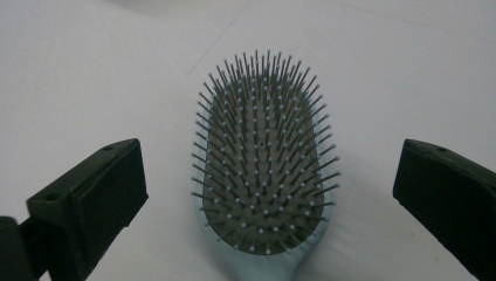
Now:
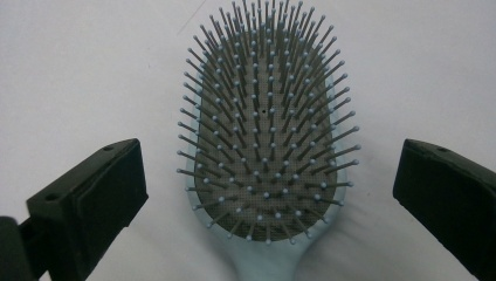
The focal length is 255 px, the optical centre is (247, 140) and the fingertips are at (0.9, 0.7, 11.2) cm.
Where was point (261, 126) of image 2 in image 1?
[260, 156]
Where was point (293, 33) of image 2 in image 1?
[284, 81]
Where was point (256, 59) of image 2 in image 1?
[255, 101]
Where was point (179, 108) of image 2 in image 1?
[191, 141]
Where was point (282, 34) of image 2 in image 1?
[276, 82]
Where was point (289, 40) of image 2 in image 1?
[281, 87]
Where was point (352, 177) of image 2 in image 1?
[338, 200]
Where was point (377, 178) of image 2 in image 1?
[359, 201]
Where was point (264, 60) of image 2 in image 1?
[261, 101]
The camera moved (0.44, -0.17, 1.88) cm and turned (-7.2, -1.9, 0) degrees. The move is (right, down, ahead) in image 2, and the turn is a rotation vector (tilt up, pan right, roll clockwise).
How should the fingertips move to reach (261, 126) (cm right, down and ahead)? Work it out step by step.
Same point in image 1: (260, 156)
Lens distortion: small
Corrected for the turn = (260, 156) rotated by (7.2, 1.9, 0) degrees = (269, 124)
Shift in x = 269 − 261 = 8 px, too small to triangulate
Depth by eye ≈ 9.4 cm
Right of the camera = (x − centre x) × depth ÷ focal length = (261 − 247) × 9.4 ÷ 255 = 0.5 cm
Down from the camera = (y − centre y) × depth ÷ focal length = (126 − 140) × 9.4 ÷ 255 = -0.5 cm
From the fingertips = (right, down, depth) − fingertips = (0.5, -0.5, 9.4) − (0.9, 0.7, 11.2) = (-0.4, -1.2, -1.8) cm
Between the fingers? maybe
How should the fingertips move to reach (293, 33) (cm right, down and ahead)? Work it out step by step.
Same point in image 1: (284, 81)
Lens distortion: small
Corrected for the turn = (284, 81) rotated by (7.2, 1.9, 0) degrees = (294, 46)
Shift in y = 46 − 33 = 13 px
Pixels from centre = 46 − 140 = -94 px
Depth = (focal length × move down − pixels from centre × move ahead) ÷ shift = (255 × (-0.17) − (-94) × 1.88) ÷ 13 = (-43.35 − (-176.72)) ÷ 13 = 133.37 ÷ 13 = 10.3 cm
Right of the camera = (x − centre x) × depth ÷ focal length = (293 − 247) × 10.3 ÷ 255 = 1.9 cm
Down from the camera = (y − centre y) × depth ÷ focal length = (33 − 140) × 10.3 ÷ 255 = -4.3 cm
From the fingertips = (right, down, depth) − fingertips = (1.9, -4.3, 10.3) − (0.9, 0.7, 11.2) = (1.0, -5.0, -0.9) cm
Between the fingers? no
